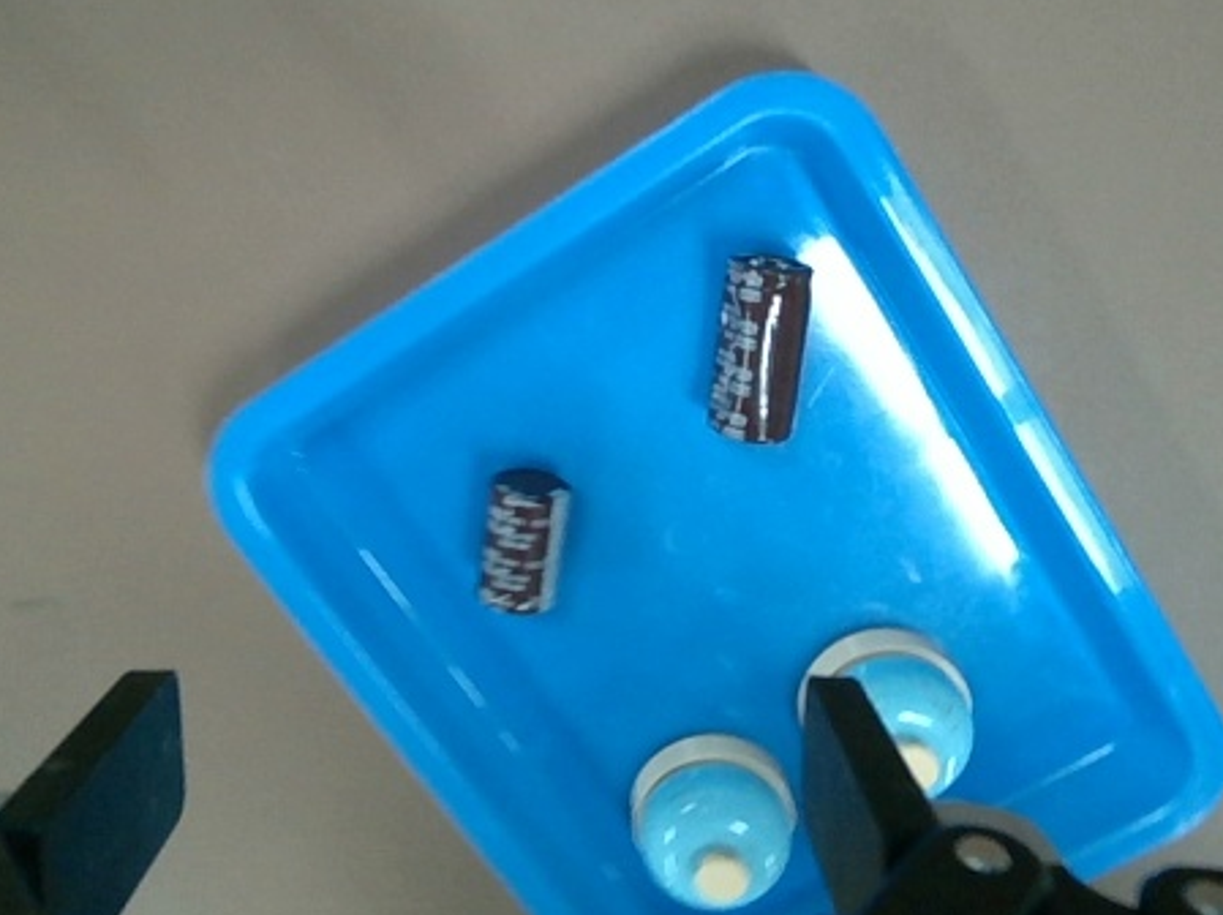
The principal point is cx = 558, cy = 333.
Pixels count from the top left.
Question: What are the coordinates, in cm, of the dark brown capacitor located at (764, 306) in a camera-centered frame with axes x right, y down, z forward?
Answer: (6.8, -0.9, 34.9)

